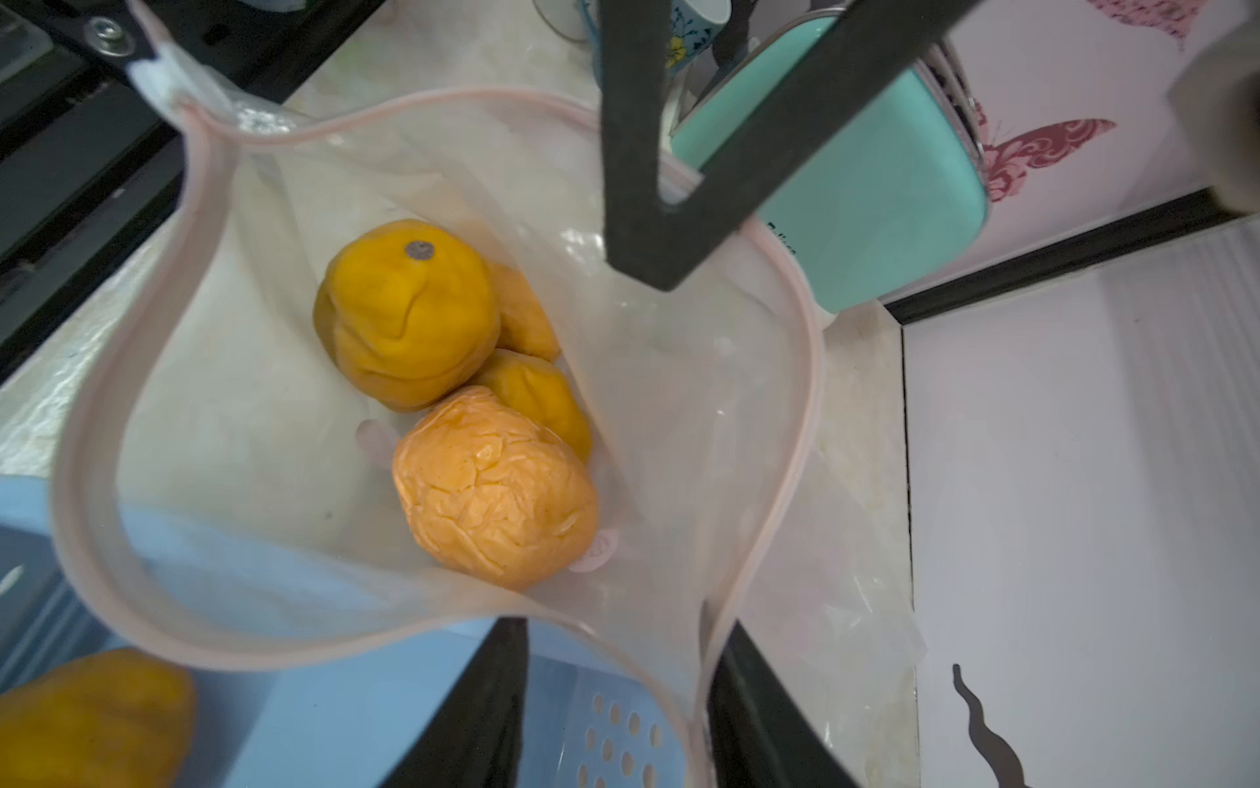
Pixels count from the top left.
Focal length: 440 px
Q1. Width across one of the potatoes, please. Answer in m. Number only.
A1. 0.078

